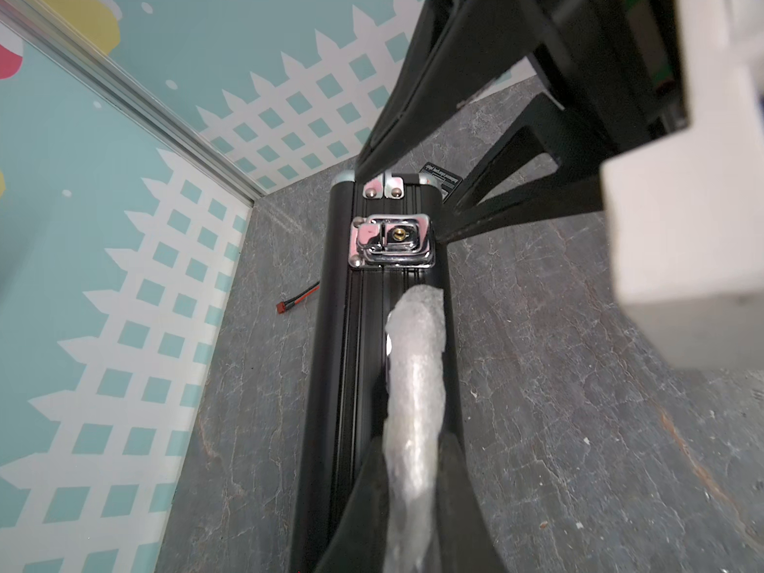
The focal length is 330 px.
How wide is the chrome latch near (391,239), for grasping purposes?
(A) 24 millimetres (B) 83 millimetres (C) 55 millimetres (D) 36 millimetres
A
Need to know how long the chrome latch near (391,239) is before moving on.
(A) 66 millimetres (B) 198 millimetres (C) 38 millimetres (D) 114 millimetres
C
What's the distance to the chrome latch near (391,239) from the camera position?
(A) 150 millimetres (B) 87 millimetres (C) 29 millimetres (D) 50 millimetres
A
